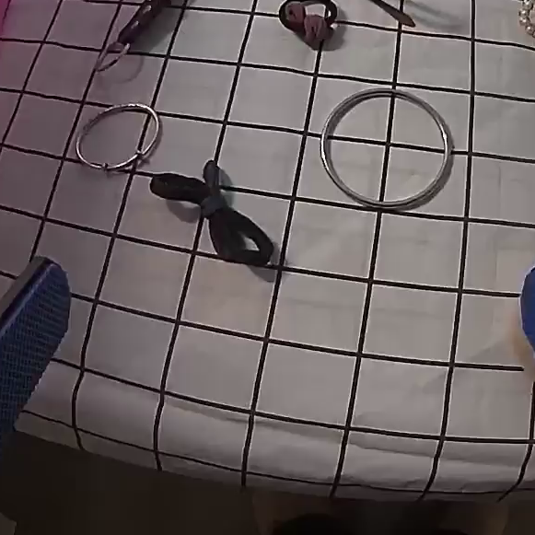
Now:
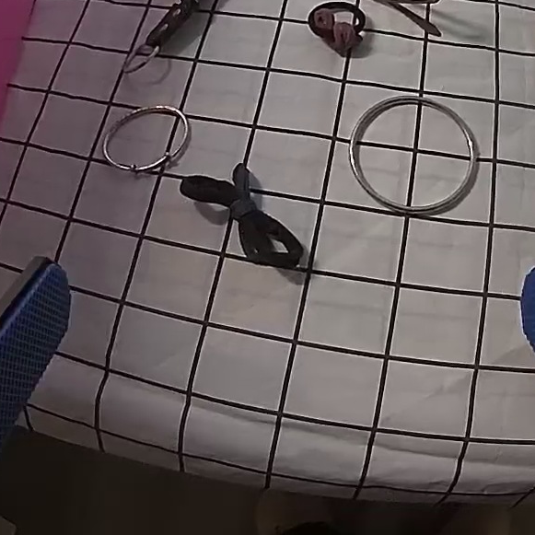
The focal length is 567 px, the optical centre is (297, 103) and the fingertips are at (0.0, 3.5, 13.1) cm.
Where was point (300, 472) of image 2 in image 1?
[276, 471]
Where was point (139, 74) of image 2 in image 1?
[111, 71]
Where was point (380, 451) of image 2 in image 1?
[356, 450]
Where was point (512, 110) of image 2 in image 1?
[488, 102]
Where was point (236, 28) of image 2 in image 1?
[207, 23]
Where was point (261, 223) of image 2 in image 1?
[232, 220]
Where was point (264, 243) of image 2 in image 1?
[235, 241]
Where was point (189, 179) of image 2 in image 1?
[159, 176]
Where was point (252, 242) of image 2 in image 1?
[223, 240]
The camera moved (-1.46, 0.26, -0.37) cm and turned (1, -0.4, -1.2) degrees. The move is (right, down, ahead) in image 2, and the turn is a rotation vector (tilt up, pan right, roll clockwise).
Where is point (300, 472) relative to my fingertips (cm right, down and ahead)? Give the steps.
Match in image 1: (276, 471)
Lens distortion: too large to triangulate
Depth by eye ≈ 24.2 cm
Right of the camera ≈ 0.2 cm
Down from the camera ≈ 18.6 cm
Offset = (right, down, depth) − fingertips = (0.2, 18.6, 24.2) − (0.0, 3.5, 13.1) = (0.2, 15.1, 11.1) cm
Is that point where the fingertips would close? no
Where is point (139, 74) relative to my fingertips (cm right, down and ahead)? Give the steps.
Match in image 1: (111, 71)
Lens distortion: too large to triangulate
Depth by eye ≈ 35.4 cm
Right of the camera ≈ -10.2 cm
Down from the camera ≈ -1.9 cm
Offset = (right, down, depth) − fingertips = (-10.2, -1.9, 35.4) − (0.0, 3.5, 13.1) = (-10.2, -5.4, 22.3) cm
Is that point where the fingertips would close? no
